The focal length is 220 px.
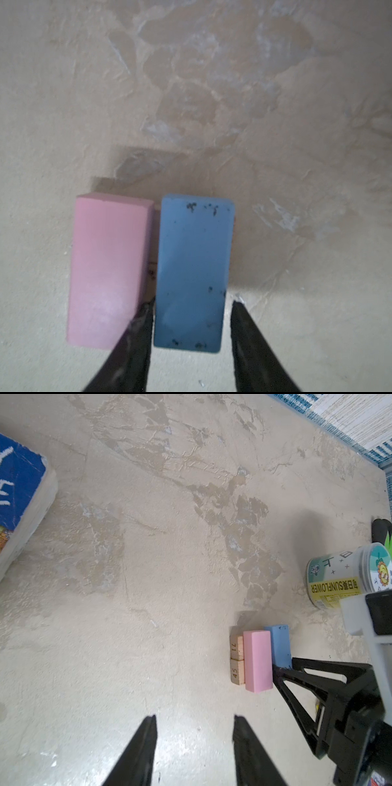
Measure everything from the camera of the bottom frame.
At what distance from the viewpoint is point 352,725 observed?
16.1 cm

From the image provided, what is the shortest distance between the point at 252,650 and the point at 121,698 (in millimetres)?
138

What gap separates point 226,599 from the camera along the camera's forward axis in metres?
0.265

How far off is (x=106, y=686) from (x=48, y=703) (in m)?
0.041

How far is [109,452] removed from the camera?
210 millimetres

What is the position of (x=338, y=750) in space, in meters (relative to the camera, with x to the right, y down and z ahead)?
(0.111, 0.117, 0.174)

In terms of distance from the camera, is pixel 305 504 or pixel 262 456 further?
pixel 305 504

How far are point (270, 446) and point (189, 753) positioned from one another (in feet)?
1.322

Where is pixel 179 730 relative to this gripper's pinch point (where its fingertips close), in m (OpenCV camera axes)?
(-0.015, 0.082, 0.126)

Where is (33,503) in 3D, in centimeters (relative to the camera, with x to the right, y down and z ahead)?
(-11.0, -5.5, 14.7)

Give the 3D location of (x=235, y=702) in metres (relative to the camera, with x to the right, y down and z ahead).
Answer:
(0.045, 0.122, 0.259)

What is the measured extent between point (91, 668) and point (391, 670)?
9.28 inches

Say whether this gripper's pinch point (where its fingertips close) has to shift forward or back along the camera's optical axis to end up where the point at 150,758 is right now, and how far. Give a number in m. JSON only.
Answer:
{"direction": "back", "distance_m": 0.017}

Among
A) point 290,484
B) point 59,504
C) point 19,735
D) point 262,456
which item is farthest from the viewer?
point 290,484

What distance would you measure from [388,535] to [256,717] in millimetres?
481

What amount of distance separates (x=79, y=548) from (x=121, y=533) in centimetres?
3.9

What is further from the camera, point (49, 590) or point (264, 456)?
point (264, 456)

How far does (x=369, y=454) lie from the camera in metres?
0.561

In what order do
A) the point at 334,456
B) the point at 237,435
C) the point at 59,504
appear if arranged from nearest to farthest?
1. the point at 59,504
2. the point at 237,435
3. the point at 334,456

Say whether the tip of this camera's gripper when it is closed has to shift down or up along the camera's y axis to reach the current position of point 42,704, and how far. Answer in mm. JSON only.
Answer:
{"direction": "down", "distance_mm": 33}

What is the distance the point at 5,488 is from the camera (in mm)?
138

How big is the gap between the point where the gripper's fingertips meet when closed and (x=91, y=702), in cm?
13.0

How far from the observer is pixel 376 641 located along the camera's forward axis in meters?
0.169

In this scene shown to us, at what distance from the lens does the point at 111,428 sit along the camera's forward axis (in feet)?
0.698

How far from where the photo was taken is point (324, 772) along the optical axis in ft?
1.082

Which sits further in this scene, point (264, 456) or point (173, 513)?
point (264, 456)

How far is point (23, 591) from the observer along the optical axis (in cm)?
16.8
